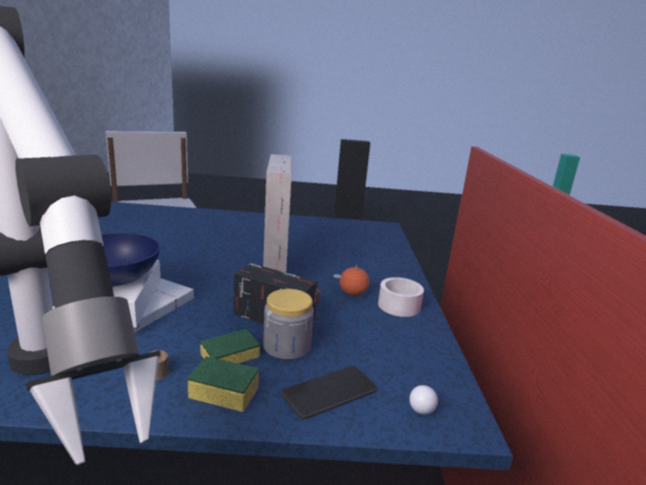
> I want to know how far the ball at [423, 399] is from the camera.
70.0 cm.
> Say whether pixel [98, 198] is located less than 20 cm from the camera that shot this.
No.
> What distance is the box at [277, 212] from the camera at?
99.4 cm.
> Of pixel [214, 228] and the phone at [328, 392], which is a longer way from the camera?
Pixel [214, 228].
> I need to know: is pixel [360, 272] nearer the camera than pixel [135, 371] is?
No.
> Estimate depth: pixel [44, 372].
73.5 cm.
